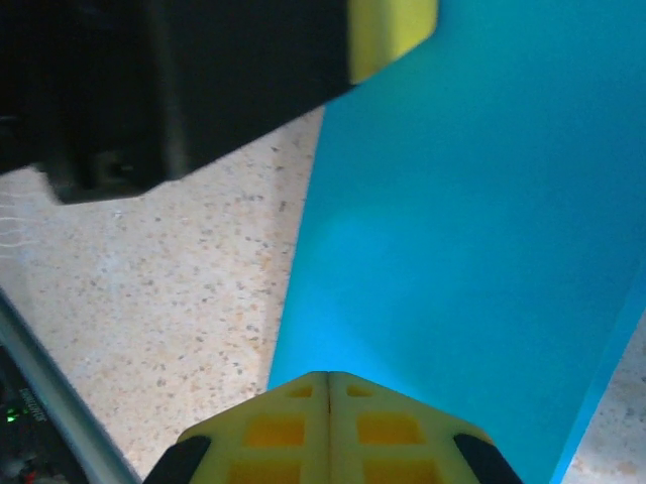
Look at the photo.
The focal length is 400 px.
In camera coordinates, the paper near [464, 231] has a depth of 10.6 cm.
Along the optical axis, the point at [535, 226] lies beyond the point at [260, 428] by 2.3 cm.
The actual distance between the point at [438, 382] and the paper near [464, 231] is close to 4.4 cm.
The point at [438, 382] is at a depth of 11.4 cm.
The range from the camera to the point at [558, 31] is 9.2 cm.
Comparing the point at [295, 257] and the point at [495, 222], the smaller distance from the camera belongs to the point at [495, 222].
